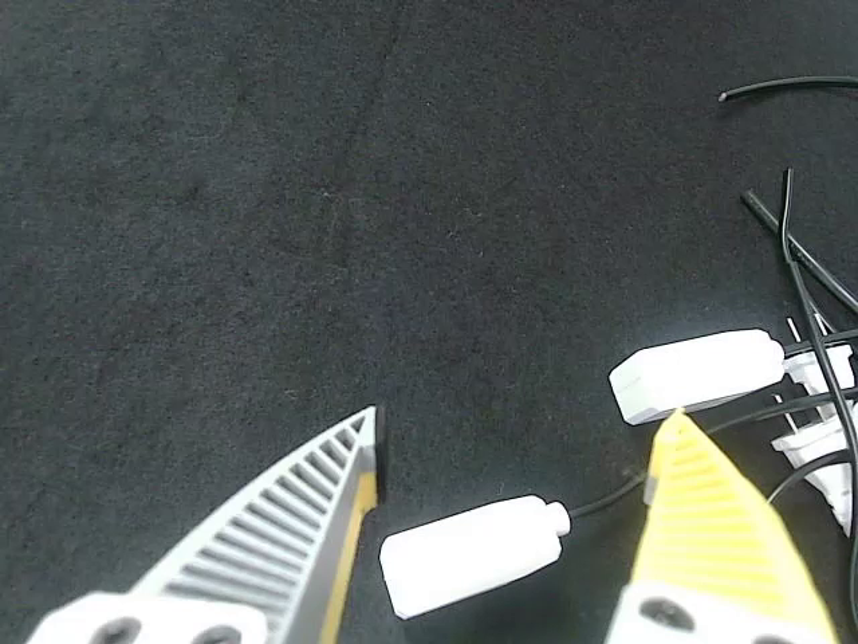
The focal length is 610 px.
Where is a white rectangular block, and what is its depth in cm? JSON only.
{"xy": [696, 373], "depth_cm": 19.1}
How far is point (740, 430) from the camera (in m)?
0.22
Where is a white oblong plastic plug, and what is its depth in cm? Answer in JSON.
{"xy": [469, 553], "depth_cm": 16.3}
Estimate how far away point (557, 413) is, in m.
0.21
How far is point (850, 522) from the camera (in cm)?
20.2
